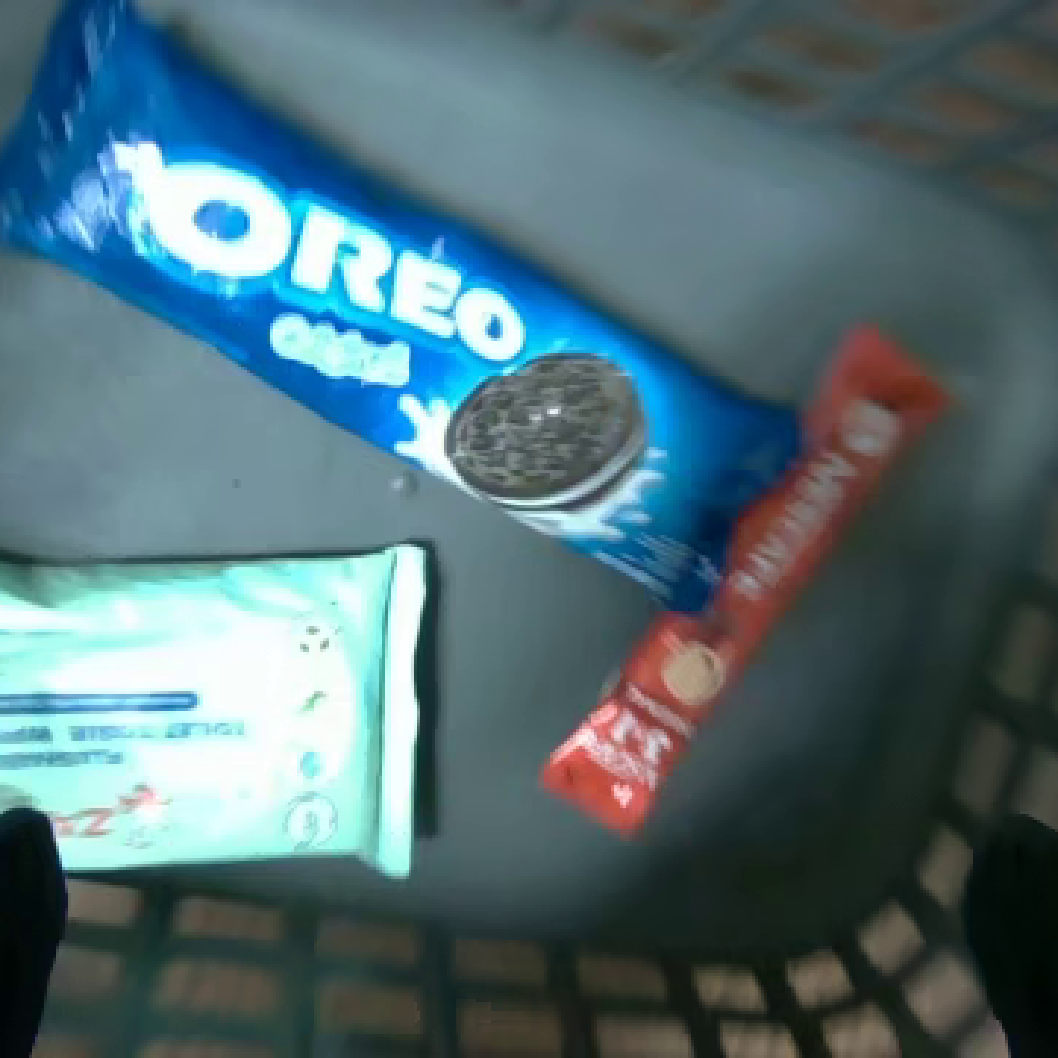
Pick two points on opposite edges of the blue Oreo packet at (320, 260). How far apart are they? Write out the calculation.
Real size ~ 19.5 cm
Opposite edges: (26, 103), (759, 496)
Size in the image = sqrt((759 - 26)**2 + (496 - 103)**2) = 832 px
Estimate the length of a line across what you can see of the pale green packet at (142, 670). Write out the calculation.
Real size ~ 7.2 cm
Opposite edges: (142, 565), (142, 865)
Size in the image = 865 - 565 = 300 px
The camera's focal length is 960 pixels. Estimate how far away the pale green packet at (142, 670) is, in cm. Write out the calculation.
Distance from the camera = focal length * real size / size in the image = 960 * 7.2 / 300 = 23.0 cm
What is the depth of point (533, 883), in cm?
27.3
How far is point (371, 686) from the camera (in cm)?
24.1
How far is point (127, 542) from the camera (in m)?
0.240
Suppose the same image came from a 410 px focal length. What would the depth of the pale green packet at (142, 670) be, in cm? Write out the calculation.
Distance from the camera = focal length * real size / size in the image = 410 * 7.2 / 300 = 9.8 cm
